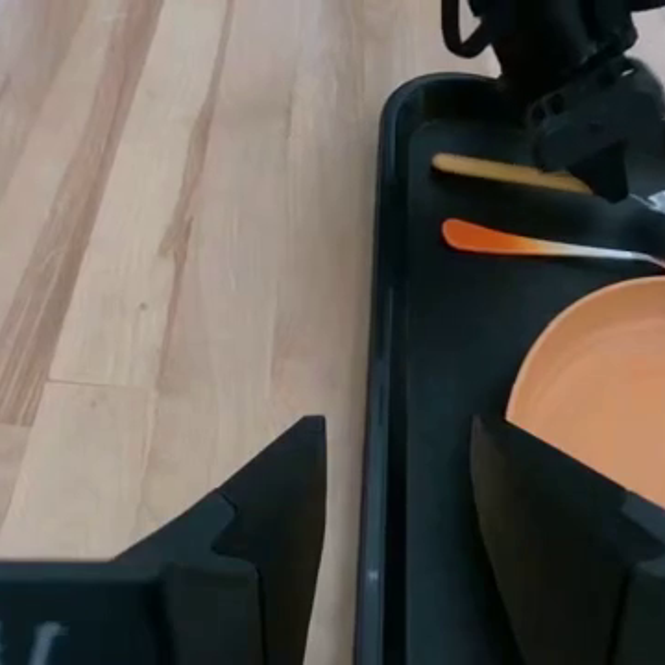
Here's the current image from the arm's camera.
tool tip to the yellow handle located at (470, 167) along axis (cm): 27.6
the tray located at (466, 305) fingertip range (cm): 21.1
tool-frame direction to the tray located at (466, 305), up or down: down
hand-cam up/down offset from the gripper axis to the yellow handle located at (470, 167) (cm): 2.5 up
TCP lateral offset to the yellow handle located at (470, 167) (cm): 6.5 right
